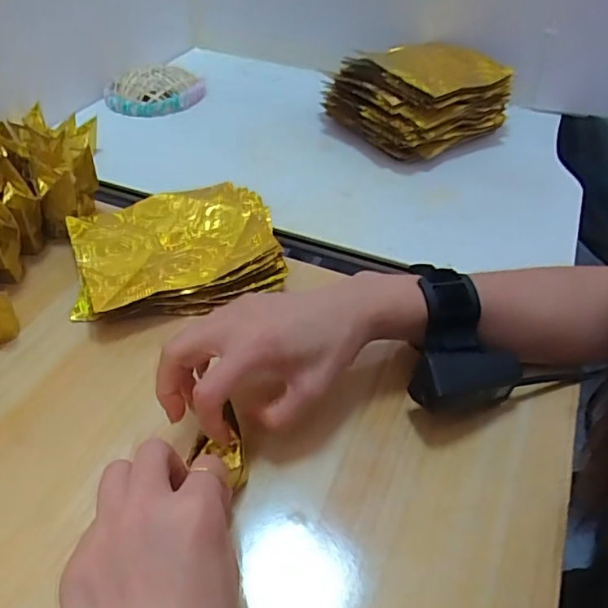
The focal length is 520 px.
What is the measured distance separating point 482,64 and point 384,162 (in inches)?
7.11

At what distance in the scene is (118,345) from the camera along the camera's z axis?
39.1 centimetres

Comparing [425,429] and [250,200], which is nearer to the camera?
[425,429]

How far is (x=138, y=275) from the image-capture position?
0.411m

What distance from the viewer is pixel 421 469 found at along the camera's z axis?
1.041 feet

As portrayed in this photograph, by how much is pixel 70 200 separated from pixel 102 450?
0.240 meters

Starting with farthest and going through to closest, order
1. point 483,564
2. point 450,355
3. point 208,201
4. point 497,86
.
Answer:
point 497,86
point 208,201
point 450,355
point 483,564

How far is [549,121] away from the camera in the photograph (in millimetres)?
661

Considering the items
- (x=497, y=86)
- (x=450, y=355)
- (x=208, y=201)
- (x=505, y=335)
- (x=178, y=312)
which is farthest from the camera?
(x=497, y=86)

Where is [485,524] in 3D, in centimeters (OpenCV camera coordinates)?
(10.4, 12.6, 29.7)

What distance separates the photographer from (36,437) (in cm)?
33.2

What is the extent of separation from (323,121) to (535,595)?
1.776ft

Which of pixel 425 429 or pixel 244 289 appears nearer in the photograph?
pixel 425 429

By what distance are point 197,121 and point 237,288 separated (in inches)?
13.48

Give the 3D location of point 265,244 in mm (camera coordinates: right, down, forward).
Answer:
(-31, -49, 421)

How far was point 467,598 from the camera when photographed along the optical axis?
27.1cm

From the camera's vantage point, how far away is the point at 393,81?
547mm

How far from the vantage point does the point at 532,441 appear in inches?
13.08

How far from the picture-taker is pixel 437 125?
1.791ft

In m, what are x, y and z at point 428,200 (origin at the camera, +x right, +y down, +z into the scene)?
(0.125, -0.104, 0.522)

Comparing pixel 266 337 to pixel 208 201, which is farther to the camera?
pixel 208 201

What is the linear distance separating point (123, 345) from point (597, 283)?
34.5 centimetres

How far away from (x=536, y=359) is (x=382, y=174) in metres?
0.271
